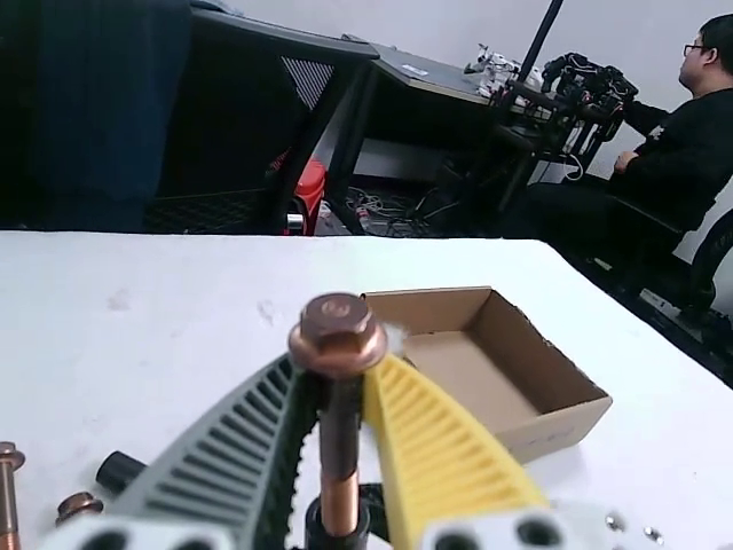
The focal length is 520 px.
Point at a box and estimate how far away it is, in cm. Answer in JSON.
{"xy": [472, 343], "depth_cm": 46.9}
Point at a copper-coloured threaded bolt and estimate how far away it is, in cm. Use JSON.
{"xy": [83, 503], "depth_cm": 23.9}
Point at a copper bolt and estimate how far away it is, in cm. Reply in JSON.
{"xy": [337, 343], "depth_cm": 10.6}
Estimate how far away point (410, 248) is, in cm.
57.9
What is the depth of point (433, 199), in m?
2.146
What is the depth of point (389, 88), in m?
2.012
